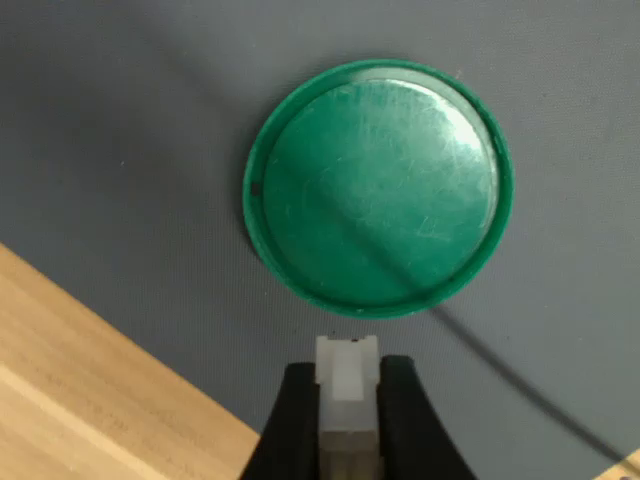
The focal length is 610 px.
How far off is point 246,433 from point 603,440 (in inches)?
5.56

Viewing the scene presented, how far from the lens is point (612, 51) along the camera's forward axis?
0.19 meters

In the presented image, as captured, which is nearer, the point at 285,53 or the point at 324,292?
the point at 285,53

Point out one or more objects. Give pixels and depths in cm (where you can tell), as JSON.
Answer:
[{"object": "green lid", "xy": [379, 186], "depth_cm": 19.5}, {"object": "white terminal", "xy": [347, 395]}, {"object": "grey mat", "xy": [131, 150], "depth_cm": 19.4}]

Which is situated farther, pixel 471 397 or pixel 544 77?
pixel 471 397

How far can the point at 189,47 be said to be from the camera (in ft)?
0.60

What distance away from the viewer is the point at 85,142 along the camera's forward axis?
0.19 m

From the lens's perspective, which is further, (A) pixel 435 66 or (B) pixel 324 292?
(B) pixel 324 292

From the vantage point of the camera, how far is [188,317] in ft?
0.71

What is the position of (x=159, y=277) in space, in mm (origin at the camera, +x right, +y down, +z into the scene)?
(-56, 13, 211)

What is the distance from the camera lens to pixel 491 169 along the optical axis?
7.67 inches

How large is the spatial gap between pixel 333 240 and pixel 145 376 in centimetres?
9.0

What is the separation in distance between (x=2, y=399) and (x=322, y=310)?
12.6 cm

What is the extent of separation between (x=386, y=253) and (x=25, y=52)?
0.13m

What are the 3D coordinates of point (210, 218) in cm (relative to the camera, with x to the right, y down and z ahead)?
(-3.7, -0.7, 20.3)

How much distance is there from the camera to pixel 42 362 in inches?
8.84

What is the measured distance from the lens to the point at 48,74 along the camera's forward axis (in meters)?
0.18

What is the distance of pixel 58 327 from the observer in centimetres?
21.9
